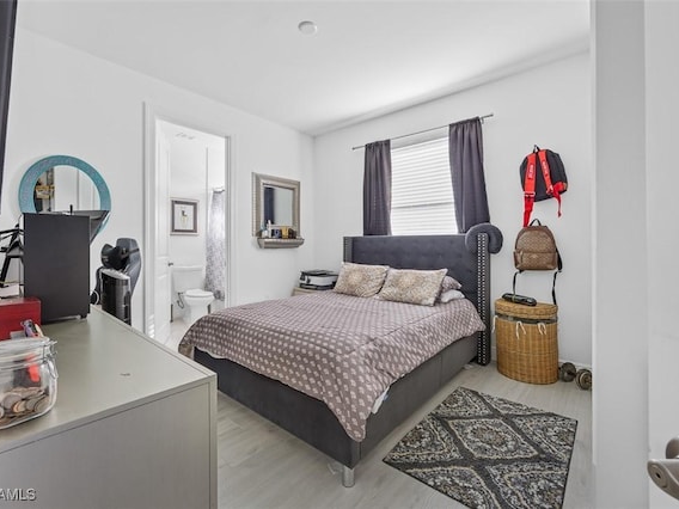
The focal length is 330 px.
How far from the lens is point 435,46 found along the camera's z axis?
8.51ft

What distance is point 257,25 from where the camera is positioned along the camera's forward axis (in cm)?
237

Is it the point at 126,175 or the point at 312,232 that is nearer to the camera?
the point at 126,175

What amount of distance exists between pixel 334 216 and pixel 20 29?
3.29 m

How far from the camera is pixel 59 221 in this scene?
4.37ft

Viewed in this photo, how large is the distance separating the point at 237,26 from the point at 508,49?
2.14m

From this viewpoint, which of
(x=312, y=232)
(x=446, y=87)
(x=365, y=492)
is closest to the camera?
(x=365, y=492)

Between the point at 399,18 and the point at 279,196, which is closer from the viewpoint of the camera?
the point at 399,18

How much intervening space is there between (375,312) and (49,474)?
2.14 meters

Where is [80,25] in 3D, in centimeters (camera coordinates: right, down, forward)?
(-187, -165, 234)

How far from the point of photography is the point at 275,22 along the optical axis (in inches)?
91.7

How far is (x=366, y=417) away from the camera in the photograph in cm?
149

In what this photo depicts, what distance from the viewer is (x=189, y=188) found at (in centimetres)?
512

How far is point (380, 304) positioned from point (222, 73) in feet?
8.38

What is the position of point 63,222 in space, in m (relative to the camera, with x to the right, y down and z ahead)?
(-1.14, -0.13, 1.35)

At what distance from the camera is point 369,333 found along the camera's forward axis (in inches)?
74.9

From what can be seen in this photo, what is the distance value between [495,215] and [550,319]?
1.06 m

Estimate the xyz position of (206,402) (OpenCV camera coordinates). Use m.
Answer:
(-0.34, 0.38, 0.83)

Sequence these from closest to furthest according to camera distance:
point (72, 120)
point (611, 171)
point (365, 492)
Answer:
point (611, 171)
point (365, 492)
point (72, 120)

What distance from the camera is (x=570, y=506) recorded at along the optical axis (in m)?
1.44

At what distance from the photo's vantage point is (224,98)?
11.4ft

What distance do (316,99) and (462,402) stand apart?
3201mm

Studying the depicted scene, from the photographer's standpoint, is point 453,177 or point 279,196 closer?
point 453,177
